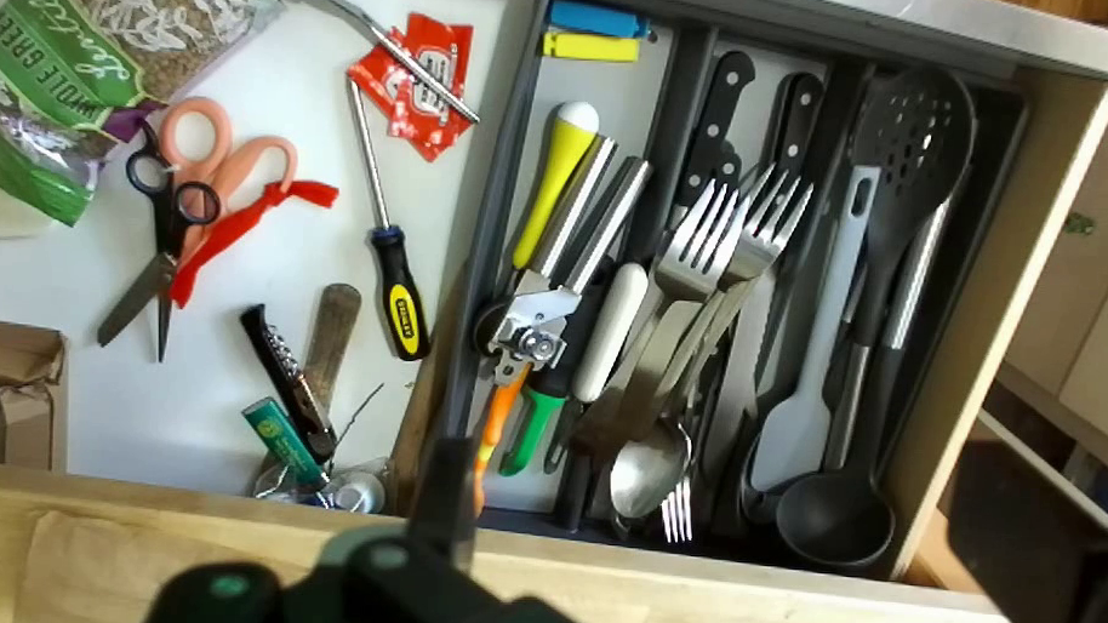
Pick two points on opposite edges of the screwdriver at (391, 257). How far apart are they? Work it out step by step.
Physical size ≈ 18.8 cm
Endpoints: (353, 82), (414, 360)
Size in the image = √((414 − 353)² + (360 − 82)²) = 285 px
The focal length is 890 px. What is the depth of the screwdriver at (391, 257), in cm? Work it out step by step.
Depth = focal length × physical size ÷ size in the image = 890 × 18.8 ÷ 285 = 58.7 cm
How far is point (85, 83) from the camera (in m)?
0.500
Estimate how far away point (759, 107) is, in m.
0.584
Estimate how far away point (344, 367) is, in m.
0.649
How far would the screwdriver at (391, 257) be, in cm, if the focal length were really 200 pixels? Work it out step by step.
Depth = focal length × physical size ÷ size in the image = 200 × 18.8 ÷ 285 = 13.2 cm
